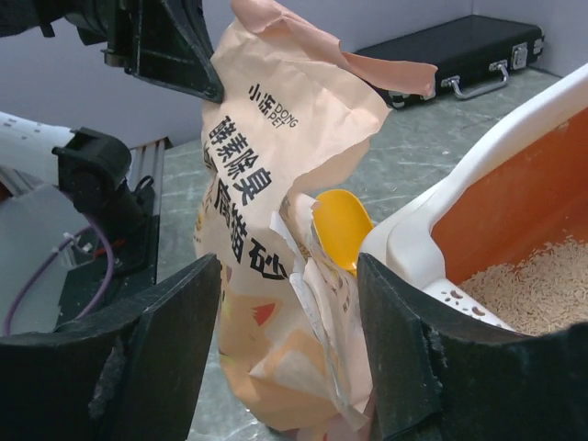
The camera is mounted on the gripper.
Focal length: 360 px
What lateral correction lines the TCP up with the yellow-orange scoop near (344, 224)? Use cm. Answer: 5.2 centimetres right or so.
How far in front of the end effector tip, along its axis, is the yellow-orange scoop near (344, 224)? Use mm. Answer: Still 174 millimetres.
